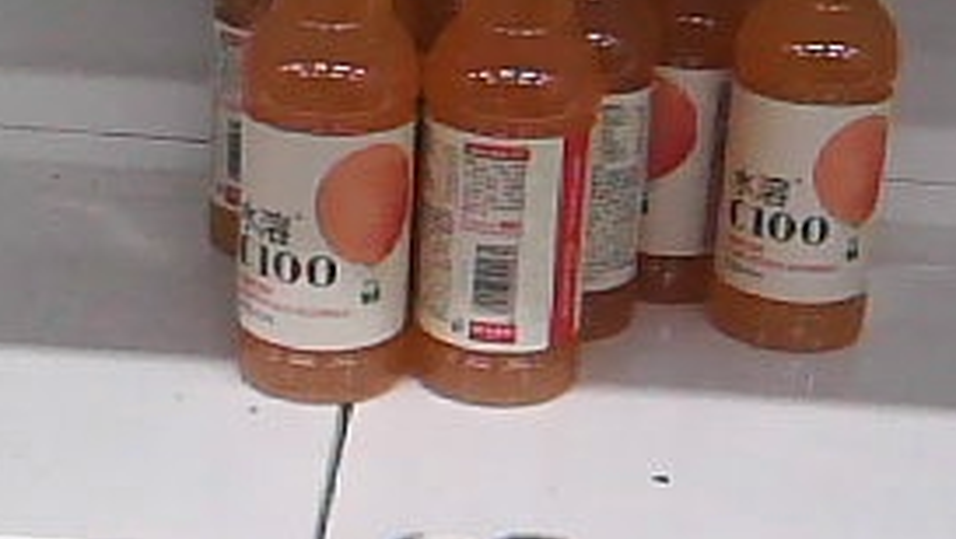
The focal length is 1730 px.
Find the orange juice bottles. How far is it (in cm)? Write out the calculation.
Position in the image: (499, 134)
Edges: (426, 122), (591, 130)
Size in pixels = sqrt((591 - 426)^2 + (130 - 122)^2) = 165 px
Actual size: about 5.7 cm
Depth = focal length * actual size / size in pixels = 1730 * 5.7 / 165 = 59.8 cm
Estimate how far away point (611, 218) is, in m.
0.670
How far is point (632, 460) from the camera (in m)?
0.605
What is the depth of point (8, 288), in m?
0.705
